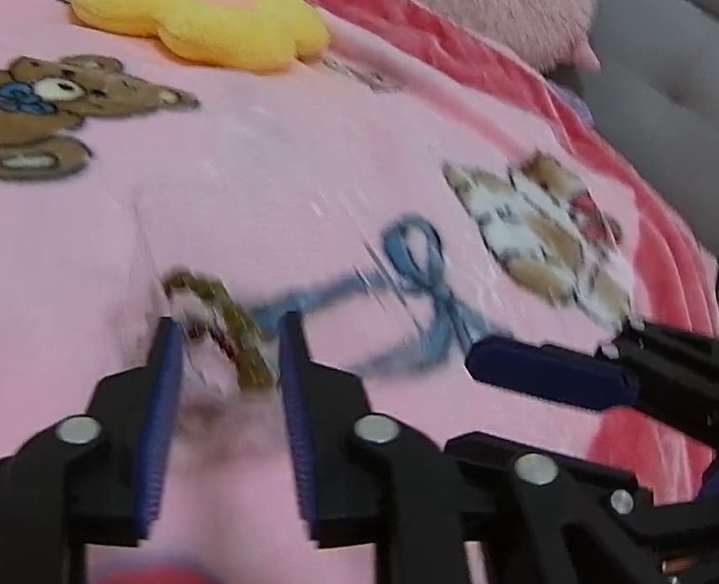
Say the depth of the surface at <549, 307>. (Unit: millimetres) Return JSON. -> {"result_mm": 382}
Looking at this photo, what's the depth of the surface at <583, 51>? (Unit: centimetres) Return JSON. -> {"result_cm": 77.1}
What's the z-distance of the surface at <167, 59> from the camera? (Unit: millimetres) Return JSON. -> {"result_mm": 435}
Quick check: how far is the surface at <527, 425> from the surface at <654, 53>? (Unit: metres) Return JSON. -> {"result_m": 0.824}
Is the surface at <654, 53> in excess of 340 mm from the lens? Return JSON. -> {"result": true}
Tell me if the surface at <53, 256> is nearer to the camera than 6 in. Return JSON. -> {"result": false}
